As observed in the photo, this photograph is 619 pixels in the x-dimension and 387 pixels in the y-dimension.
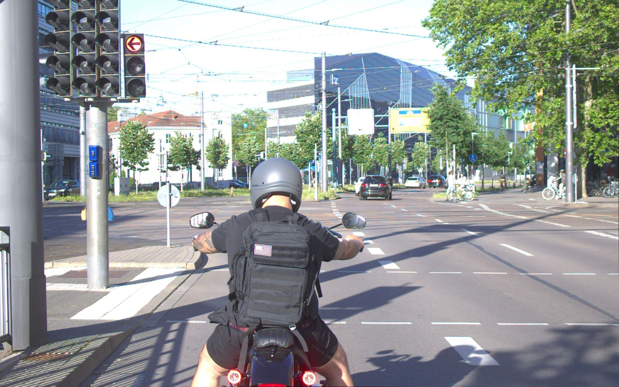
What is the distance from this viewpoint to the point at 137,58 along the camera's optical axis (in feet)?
45.1

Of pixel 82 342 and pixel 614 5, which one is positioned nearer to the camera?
pixel 82 342

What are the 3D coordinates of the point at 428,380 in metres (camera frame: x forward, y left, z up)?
(8.21, -0.90, -1.41)

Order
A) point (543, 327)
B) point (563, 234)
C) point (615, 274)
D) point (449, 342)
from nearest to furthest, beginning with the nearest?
point (449, 342), point (543, 327), point (615, 274), point (563, 234)

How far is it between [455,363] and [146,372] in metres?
2.48

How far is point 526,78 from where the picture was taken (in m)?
67.8

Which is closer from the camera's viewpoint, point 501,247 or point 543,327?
point 543,327

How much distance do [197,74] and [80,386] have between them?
37.1m

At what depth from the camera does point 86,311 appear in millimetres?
11868

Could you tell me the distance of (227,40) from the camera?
107 feet

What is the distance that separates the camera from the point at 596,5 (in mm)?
61614

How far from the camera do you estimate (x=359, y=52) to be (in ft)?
119

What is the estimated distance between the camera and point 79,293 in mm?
13472

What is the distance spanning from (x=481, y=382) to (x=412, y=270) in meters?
9.40

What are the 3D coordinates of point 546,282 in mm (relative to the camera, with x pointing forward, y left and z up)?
(16059, -3472, -1342)

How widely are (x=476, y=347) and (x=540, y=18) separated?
5407 centimetres

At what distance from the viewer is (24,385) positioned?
288 inches

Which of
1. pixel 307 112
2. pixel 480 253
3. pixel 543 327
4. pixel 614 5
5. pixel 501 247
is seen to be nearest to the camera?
pixel 543 327

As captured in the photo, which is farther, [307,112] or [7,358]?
[307,112]

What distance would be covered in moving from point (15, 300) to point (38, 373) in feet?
2.56

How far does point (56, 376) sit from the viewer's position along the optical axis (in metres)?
7.67

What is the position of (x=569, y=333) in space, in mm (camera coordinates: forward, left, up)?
(10735, -2547, -1386)

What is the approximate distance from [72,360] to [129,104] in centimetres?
618
